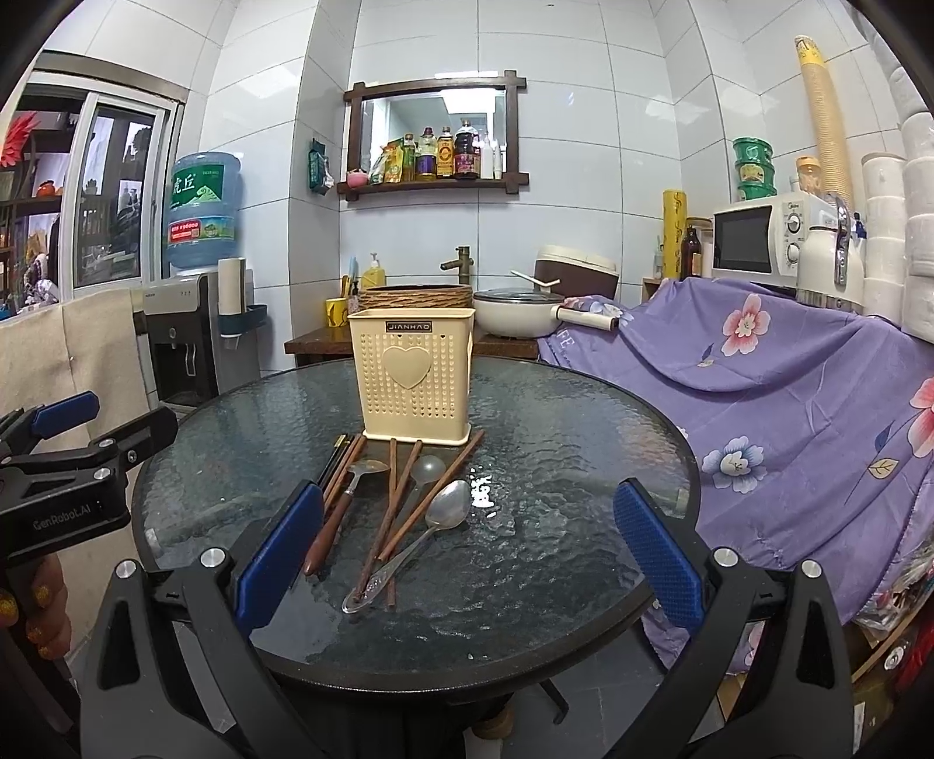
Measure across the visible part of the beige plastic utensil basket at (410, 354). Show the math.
True span ~ 13.5 cm
Edge pixels: (357, 375), (469, 377)
Span in pixels = sqrt((469 - 357)**2 + (377 - 375)**2) = 112 px
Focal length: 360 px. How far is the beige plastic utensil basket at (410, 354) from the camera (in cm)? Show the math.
Depth = focal length * true span / span in pixels = 360 * 13.5 / 112 = 43.4 cm
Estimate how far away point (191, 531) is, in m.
0.241
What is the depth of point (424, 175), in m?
1.225
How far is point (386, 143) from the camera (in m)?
1.214
